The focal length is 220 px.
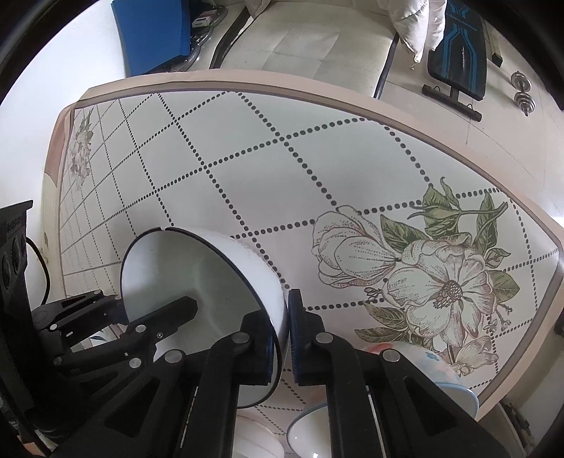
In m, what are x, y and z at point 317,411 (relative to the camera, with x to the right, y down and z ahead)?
(0.018, 0.081, 0.078)

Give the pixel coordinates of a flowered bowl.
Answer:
(441, 370)

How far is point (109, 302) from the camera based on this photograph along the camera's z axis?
12.2 cm

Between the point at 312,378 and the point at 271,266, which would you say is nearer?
the point at 312,378

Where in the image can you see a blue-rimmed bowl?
[307, 433]

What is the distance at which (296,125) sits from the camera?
12.5cm

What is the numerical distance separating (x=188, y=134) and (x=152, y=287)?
0.405 feet

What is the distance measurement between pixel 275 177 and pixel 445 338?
0.17m

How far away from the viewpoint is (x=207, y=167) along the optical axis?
0.494ft

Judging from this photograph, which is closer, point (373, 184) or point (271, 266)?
point (373, 184)

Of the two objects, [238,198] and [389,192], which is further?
[238,198]

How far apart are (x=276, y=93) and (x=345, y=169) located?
0.242 ft

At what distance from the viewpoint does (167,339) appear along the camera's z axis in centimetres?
13.4

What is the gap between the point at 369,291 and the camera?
12.6 cm

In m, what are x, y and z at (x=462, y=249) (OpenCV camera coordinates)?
(0.114, 0.006, 0.101)

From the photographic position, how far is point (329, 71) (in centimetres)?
36.4

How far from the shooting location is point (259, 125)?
0.13 m

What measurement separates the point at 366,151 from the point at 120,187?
9.75 inches

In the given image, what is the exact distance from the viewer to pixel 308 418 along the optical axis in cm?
8.0
